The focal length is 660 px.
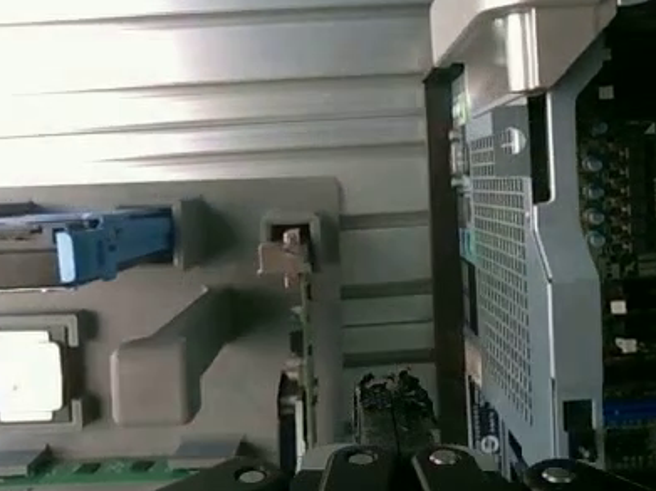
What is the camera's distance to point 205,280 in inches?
14.91

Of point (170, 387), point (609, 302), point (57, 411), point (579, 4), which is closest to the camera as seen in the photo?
point (579, 4)

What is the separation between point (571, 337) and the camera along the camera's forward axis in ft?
0.70

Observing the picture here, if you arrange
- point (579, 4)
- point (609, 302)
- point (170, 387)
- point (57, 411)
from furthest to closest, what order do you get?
point (57, 411) → point (609, 302) → point (170, 387) → point (579, 4)

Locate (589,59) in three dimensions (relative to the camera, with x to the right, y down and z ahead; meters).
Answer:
(0.089, -0.064, 0.218)

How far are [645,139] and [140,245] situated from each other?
271 mm

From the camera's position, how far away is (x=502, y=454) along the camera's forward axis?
1.221ft

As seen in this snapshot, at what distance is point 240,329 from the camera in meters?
0.38

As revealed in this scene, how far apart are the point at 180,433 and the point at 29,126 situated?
195 mm

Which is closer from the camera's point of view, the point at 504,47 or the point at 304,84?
the point at 504,47

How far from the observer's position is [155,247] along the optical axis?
1.034 feet

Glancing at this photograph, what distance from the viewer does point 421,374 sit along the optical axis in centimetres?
38.6

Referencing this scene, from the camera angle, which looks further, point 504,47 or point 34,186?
point 34,186

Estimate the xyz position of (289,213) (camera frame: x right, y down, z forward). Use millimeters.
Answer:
(-20, -17, 346)

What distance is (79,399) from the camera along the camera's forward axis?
14.83 inches

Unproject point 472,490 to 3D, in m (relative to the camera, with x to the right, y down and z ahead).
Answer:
(0.022, 0.037, 0.101)

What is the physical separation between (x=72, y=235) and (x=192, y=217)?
139 millimetres

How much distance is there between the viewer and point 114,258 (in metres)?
0.26

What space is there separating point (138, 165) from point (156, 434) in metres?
0.15

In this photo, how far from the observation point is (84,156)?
0.38 metres

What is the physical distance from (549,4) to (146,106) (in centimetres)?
24.5

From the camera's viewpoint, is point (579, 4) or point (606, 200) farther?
point (606, 200)
